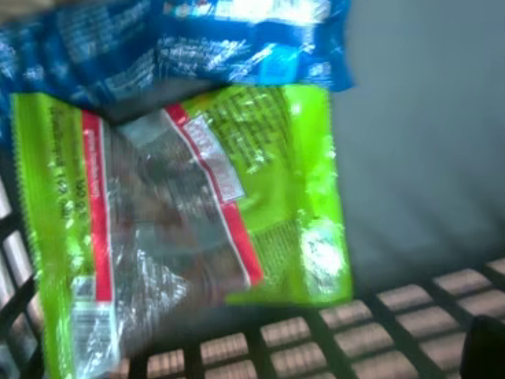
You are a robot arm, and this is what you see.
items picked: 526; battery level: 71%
Question: What's the approach-axis offset to the green packet located at [191, 231] from the fingertips? Roughly is fine.
Answer: 5 inches.

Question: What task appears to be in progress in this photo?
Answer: Possibly picking items from a basket

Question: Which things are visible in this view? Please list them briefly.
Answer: Green packet, blue packaging, dark basket

Question: is the gripper right of the spot located at [179, 51]
Answer: Yes.

Question: In the approach direction, what's the distance between the fingertips and the spot located at [179, 51]? Roughly is fine.
Answer: 6 inches.

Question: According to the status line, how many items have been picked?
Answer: The status line states that 526 items have been picked.

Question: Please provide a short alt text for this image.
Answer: Shiny packaged goods lie in a dark container with slatted or perforated sides.

